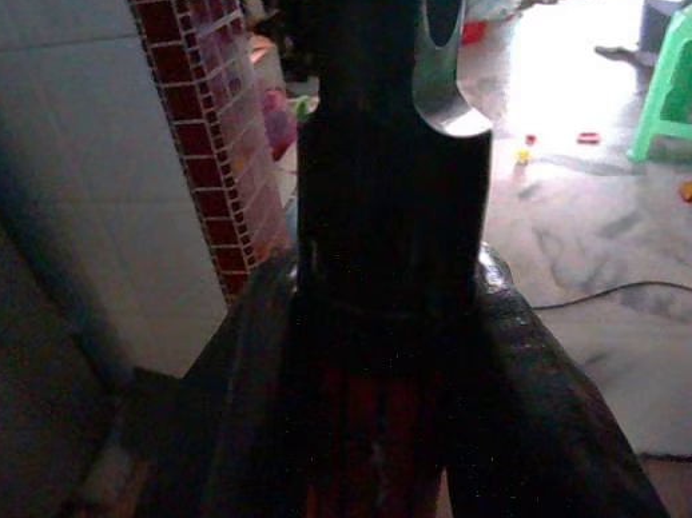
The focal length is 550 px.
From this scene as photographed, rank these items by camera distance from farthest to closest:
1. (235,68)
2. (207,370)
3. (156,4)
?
(235,68) > (156,4) > (207,370)

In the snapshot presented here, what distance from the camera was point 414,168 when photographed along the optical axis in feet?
0.198

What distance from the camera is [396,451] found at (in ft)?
0.259

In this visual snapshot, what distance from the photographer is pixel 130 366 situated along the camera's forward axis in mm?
1026

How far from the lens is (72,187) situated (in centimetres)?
80.2

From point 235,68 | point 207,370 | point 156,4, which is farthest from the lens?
point 235,68

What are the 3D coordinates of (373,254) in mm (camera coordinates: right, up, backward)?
(3, 1, -65)

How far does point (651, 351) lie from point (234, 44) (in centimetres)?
90.3

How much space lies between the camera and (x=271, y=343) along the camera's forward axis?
6.9 cm

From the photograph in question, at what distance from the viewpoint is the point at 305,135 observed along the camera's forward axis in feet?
0.221

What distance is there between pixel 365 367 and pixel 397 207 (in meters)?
0.023

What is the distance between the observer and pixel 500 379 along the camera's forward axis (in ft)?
0.214

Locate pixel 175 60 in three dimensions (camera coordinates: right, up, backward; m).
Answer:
(-0.206, 0.240, -0.641)

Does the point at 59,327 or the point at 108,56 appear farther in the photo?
the point at 59,327

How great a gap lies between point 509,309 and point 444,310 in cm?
1.0

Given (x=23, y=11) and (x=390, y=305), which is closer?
(x=390, y=305)

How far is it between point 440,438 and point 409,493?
0.45 inches

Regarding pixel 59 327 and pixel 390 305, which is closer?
pixel 390 305

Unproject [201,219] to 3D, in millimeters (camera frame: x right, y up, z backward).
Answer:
(-211, 57, -781)

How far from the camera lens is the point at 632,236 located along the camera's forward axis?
1.288 m

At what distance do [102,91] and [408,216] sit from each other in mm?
738

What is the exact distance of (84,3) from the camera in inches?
24.32

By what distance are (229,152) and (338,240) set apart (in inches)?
26.93
